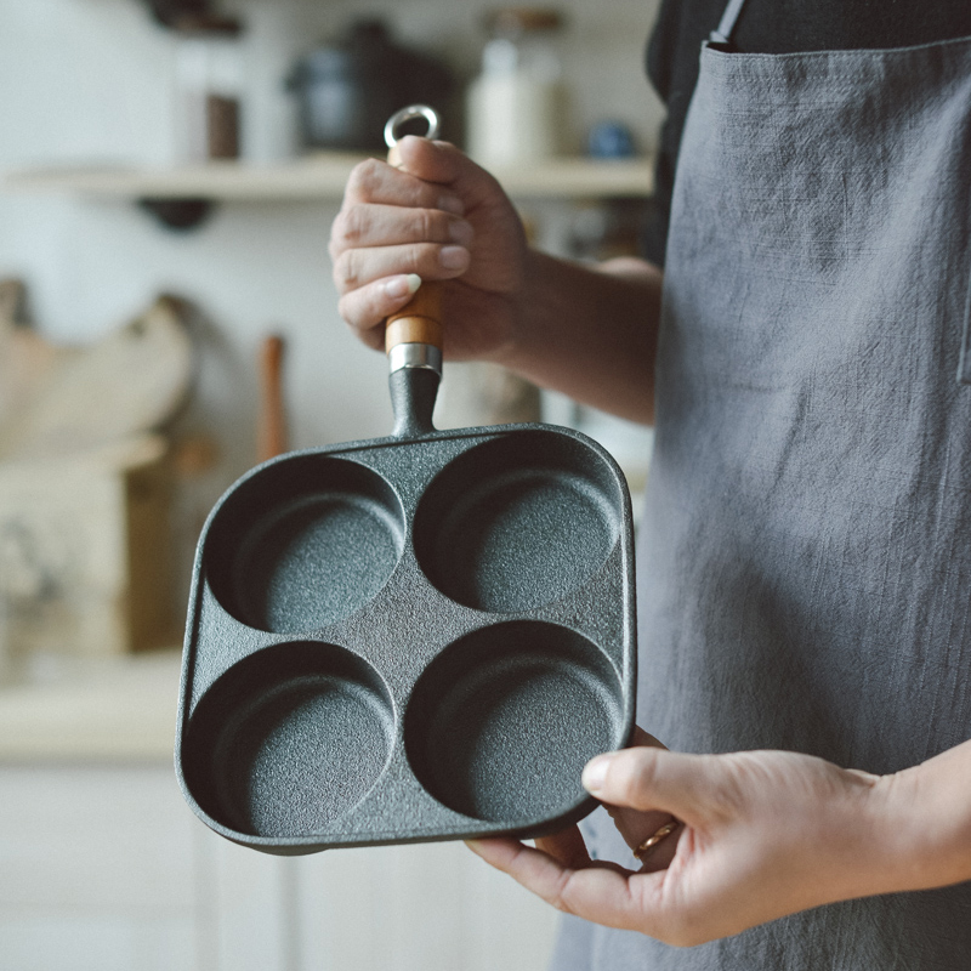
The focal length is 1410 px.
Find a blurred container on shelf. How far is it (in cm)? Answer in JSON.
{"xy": [364, 87], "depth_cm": 154.6}
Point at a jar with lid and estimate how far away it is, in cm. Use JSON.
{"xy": [517, 90], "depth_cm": 157.5}
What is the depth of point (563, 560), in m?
1.02
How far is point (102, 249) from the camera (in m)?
1.76
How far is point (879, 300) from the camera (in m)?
0.96
